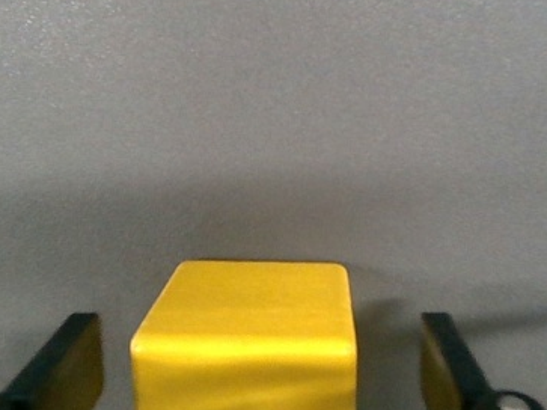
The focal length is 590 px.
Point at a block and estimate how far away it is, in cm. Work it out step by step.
Pixel: (244, 347)
Edges: (133, 375), (354, 375)
Apparent span = 354 − 133 = 221 px
True span ≈ 4.7 cm
Depth = focal length × true span ÷ apparent span = 590 × 4.7 ÷ 221 = 12.5 cm
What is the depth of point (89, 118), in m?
0.170
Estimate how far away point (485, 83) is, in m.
0.165
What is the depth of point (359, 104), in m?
0.167
